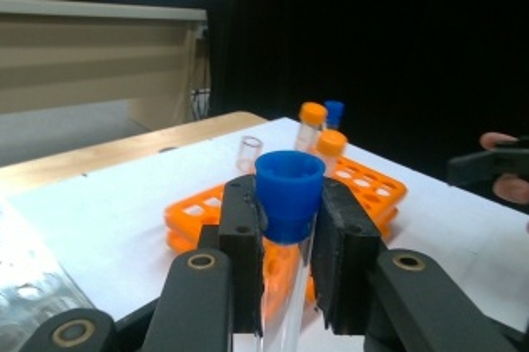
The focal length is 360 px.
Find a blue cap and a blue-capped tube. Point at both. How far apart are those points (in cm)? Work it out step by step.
Blue cap: pixel (298, 198), depth: about 9.4 cm
Blue-capped tube: pixel (283, 302), depth: about 10.0 cm
Difference across the image: about 2.9 cm
Depth difference = 10.0 - 9.4 = 0.6 cm
Distance = sqrt(difference across the image^2 + depth difference^2) = sqrt(2.9^2 + 0.6^2) = 3.0 cm
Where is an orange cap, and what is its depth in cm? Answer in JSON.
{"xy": [313, 113], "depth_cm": 30.8}
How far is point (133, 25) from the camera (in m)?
1.58
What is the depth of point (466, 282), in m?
0.35
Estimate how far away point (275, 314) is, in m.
0.10
